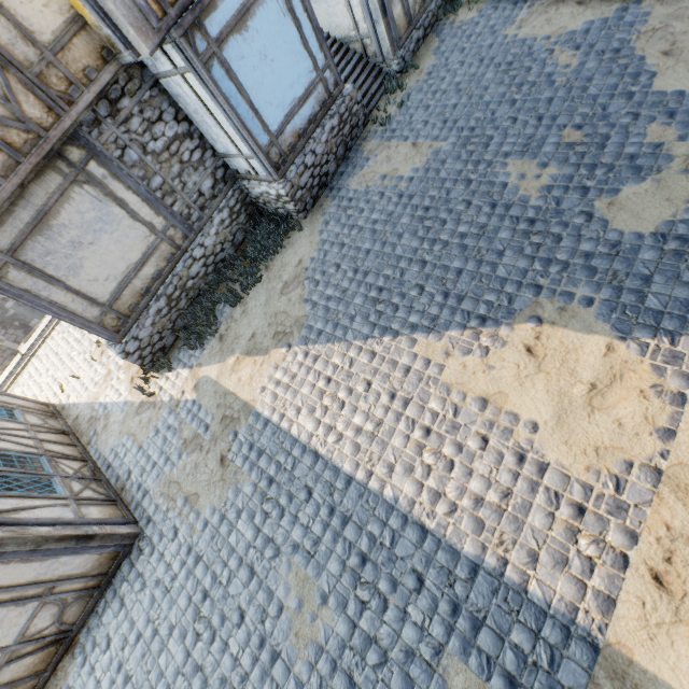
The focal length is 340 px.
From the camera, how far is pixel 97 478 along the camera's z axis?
741 centimetres

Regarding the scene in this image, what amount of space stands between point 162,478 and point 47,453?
2.62m

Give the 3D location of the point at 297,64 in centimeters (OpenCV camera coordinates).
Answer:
(-99, -594, 729)

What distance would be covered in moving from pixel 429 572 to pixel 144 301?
7735 millimetres

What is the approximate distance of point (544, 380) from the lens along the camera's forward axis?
480cm

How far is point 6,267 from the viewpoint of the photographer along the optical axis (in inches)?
237

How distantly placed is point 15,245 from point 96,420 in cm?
455

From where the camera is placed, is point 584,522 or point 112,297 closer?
point 584,522

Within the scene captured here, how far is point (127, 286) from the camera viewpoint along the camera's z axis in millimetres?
7594

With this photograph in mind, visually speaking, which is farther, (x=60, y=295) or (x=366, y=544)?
(x=60, y=295)

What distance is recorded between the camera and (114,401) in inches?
342

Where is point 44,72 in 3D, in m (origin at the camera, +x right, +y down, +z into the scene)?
(-4.54, -4.11, 5.21)

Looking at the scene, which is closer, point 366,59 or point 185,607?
point 185,607

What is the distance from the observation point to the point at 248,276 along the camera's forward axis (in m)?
8.31

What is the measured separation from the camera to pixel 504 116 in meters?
7.18

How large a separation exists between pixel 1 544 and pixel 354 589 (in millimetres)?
5007

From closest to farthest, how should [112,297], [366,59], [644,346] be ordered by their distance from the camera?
[644,346] → [112,297] → [366,59]

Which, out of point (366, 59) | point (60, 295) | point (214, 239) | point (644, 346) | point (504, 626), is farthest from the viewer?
point (366, 59)

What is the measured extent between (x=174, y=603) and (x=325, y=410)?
13.2 ft

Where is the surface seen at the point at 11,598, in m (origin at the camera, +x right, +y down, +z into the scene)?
(-5.04, 3.84, 5.21)

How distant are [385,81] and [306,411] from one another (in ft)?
29.3

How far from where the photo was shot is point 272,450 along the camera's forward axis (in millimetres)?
6164

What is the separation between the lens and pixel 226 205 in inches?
337
